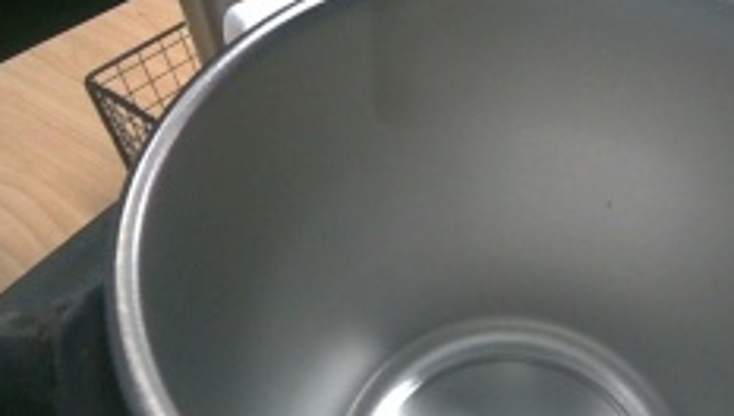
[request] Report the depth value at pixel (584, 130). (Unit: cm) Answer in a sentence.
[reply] The camera is separated from pixel (584, 130) by 9.8 centimetres.
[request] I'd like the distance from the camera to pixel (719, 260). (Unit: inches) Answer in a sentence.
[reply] Seen from the camera, pixel (719, 260) lies at a depth of 3.6 inches.
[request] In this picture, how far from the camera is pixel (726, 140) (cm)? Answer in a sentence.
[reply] The distance from the camera to pixel (726, 140) is 8.6 centimetres.
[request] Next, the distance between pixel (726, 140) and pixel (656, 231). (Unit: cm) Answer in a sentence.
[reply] The straight-line distance between pixel (726, 140) and pixel (656, 231) is 1.7 centimetres.
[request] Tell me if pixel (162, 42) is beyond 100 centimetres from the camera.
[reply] No.
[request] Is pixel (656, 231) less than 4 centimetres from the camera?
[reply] No.
